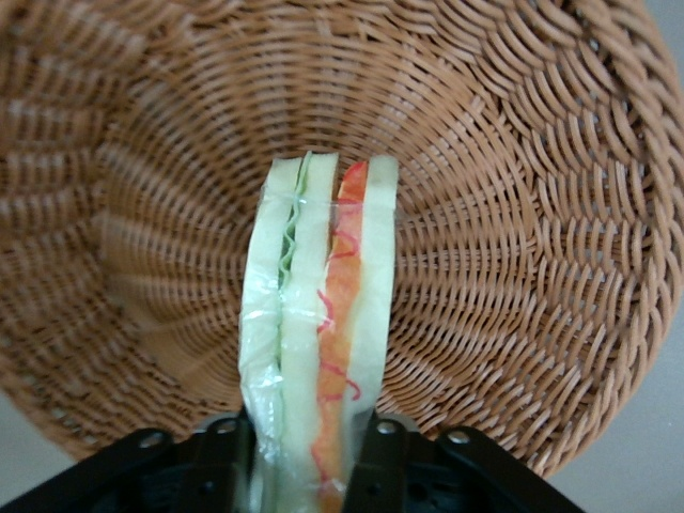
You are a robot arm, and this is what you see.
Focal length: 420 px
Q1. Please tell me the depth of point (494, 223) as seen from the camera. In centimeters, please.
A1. Depth: 19.3 centimeters.

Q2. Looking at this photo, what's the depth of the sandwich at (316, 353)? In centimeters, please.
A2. Approximately 12.2 centimeters.

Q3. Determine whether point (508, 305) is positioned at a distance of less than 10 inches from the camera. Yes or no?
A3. yes

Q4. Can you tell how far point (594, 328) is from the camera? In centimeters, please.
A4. Its depth is about 17.9 centimeters.

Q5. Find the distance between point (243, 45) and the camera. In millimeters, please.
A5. It's 171 millimeters away.

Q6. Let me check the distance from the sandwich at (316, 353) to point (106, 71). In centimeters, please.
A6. approx 14.6 centimeters

